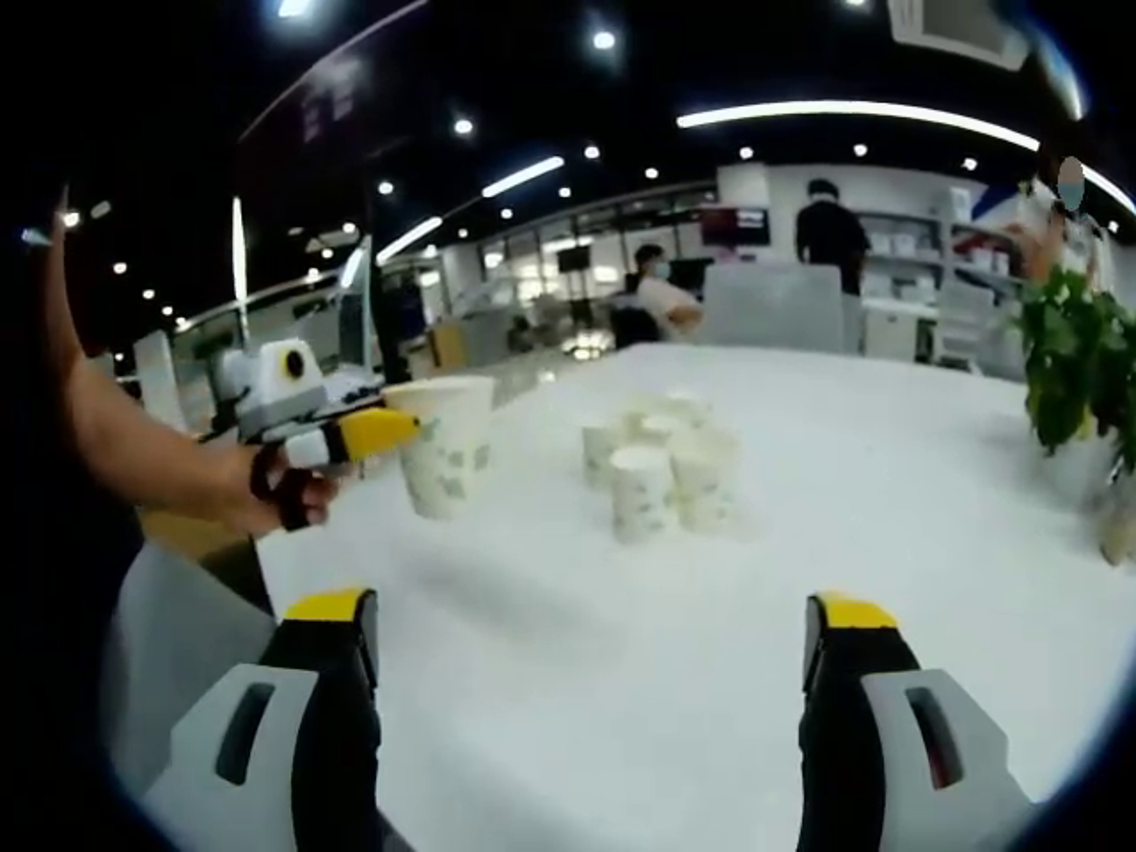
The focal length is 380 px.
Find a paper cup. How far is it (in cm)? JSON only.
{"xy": [641, 469], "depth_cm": 31.4}
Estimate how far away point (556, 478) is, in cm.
48.7
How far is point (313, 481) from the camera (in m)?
0.243
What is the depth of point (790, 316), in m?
0.958
